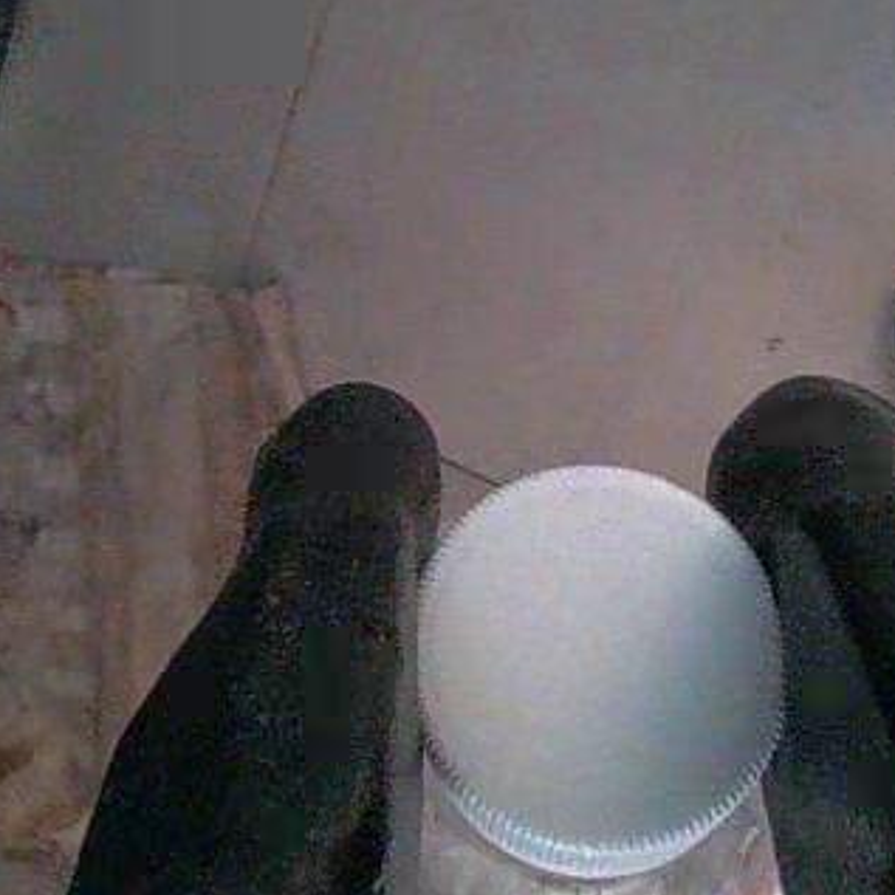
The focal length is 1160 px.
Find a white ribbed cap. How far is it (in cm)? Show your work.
Position in the image: (597, 667)
Endpoints: (599, 470), (599, 876)
Apparent span = 876 - 470 = 406 px
Actual span ≈ 2.7 cm
Depth = focal length × actual span / apparent span = 1160 × 2.7 / 406 = 7.7 cm
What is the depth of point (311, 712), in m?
0.06
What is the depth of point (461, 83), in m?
0.61
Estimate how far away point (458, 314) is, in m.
0.63
